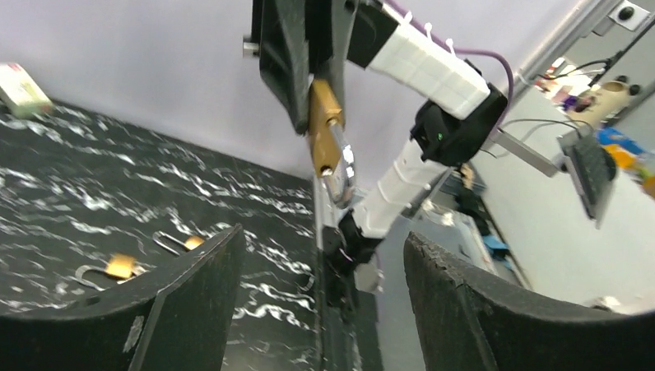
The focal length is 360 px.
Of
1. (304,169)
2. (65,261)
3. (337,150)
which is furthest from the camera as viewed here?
(304,169)

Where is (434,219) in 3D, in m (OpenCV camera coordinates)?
(0.321, 0.102, 1.072)

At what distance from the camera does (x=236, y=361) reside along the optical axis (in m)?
0.535

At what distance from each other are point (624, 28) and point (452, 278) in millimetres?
895

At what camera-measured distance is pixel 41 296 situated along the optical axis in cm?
47.4

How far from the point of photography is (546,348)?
0.168 ft

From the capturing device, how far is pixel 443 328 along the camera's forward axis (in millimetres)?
93

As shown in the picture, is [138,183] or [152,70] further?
[152,70]

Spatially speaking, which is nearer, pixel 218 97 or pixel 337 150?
pixel 337 150

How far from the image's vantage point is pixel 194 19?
667mm

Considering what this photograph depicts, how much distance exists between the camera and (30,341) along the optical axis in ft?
0.147

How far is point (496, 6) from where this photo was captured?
2.295 feet

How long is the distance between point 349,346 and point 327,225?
0.890ft

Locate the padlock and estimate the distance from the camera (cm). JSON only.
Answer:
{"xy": [325, 134], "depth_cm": 20.0}

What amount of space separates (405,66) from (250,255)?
452 millimetres

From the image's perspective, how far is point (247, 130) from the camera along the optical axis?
0.842m

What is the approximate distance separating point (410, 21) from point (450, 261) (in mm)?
342

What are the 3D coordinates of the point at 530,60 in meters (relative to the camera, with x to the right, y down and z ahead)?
(0.440, -0.271, 0.767)
